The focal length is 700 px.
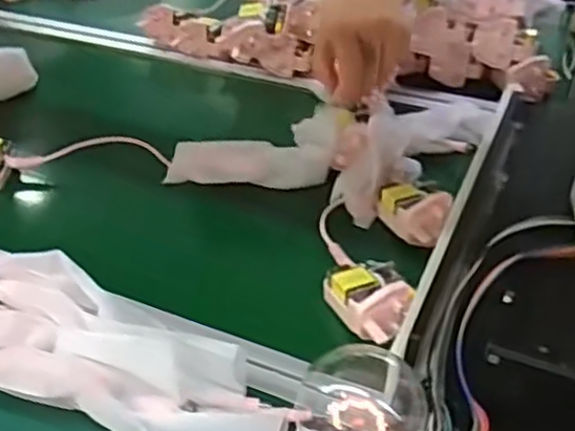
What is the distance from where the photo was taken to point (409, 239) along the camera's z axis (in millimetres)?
628

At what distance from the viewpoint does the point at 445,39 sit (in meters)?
0.851

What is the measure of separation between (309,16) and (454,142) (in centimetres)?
26.6

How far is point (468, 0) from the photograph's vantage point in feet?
2.918

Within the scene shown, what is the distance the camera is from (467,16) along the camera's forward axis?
2.819 feet

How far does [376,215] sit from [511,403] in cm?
26.6

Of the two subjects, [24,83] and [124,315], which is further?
[24,83]

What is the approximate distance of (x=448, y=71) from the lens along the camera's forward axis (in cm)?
87.0

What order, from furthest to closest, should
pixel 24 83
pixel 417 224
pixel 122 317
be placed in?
pixel 24 83, pixel 417 224, pixel 122 317

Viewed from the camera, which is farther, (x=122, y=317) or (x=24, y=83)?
(x=24, y=83)

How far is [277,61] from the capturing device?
0.884 m

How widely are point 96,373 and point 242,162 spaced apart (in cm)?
31.1

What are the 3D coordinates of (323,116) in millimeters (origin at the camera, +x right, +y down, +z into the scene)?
(34, -100, 748)

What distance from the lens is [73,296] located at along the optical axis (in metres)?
0.513

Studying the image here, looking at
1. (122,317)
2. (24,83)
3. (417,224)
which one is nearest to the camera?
(122,317)

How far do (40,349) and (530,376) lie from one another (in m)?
0.335

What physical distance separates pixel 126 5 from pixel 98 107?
0.471 metres

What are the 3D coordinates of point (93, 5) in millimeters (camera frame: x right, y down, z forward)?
(-331, -352, 1191)

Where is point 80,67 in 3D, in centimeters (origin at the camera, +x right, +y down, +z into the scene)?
(-47.1, -33.1, 156.9)

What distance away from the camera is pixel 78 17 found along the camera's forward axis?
1214 millimetres

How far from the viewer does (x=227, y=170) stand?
73.2 centimetres

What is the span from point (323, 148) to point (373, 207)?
9.0 centimetres
